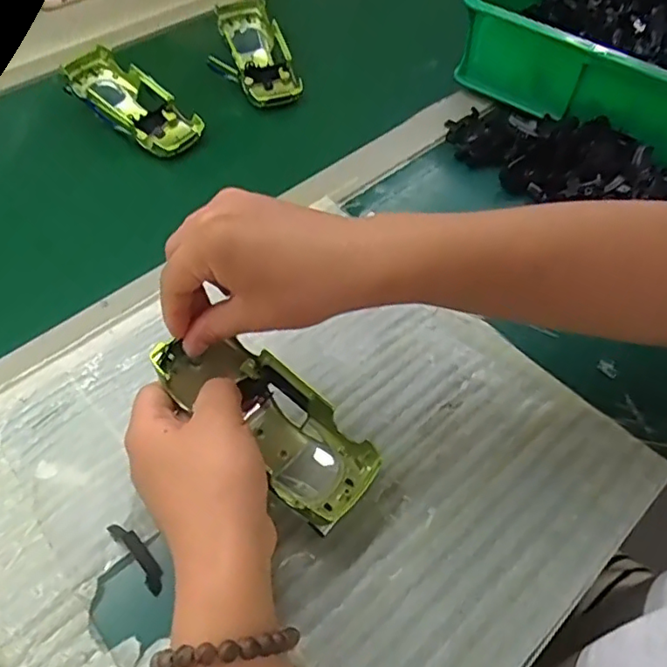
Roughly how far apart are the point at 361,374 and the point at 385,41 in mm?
1327

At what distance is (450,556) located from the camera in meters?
0.309

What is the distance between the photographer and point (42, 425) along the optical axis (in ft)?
1.141

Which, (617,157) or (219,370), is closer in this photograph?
(219,370)

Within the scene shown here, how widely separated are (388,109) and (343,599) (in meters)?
1.557

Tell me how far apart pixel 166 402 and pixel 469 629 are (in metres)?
0.192

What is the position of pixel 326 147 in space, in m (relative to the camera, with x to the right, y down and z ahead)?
(-0.020, -0.566, 1.807)

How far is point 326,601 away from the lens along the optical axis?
29.6 cm

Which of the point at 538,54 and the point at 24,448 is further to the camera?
the point at 538,54

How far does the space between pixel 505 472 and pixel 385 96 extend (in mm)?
1469

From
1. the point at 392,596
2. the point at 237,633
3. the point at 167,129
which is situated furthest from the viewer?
the point at 167,129

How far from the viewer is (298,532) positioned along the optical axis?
1.034 feet

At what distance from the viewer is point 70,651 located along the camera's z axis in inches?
10.88

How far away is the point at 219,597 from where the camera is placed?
0.229 meters

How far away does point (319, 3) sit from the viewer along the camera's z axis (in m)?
1.440

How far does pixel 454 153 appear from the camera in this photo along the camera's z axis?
51.6 cm

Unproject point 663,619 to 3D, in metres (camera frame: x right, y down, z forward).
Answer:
(0.149, 0.129, 0.264)

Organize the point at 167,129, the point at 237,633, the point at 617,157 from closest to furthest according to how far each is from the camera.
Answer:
the point at 237,633 < the point at 617,157 < the point at 167,129

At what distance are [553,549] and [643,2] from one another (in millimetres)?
591

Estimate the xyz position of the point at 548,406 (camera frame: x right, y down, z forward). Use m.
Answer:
(0.135, 0.046, 0.369)

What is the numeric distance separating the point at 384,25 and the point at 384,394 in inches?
51.71

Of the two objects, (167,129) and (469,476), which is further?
(167,129)

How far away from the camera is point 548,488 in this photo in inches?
13.10
